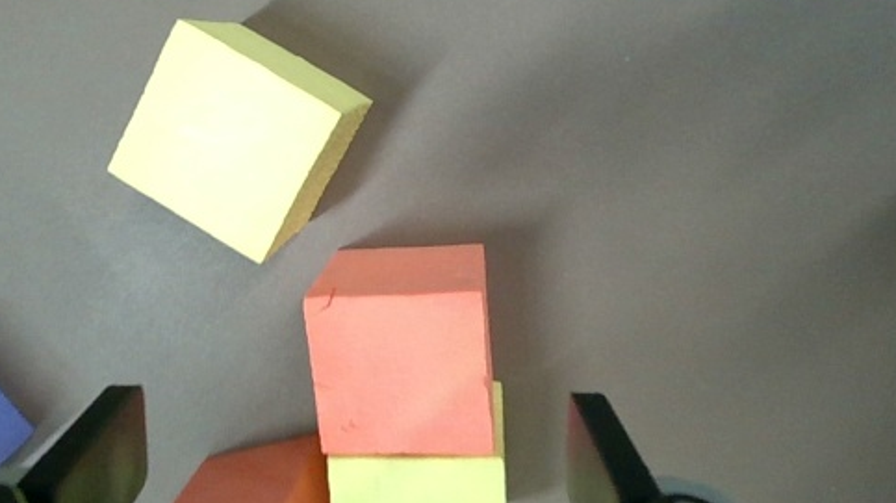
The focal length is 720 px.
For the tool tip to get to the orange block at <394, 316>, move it 7 mm to the right, 0 mm up and 85 mm forward.
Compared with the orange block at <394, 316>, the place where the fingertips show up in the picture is lower.
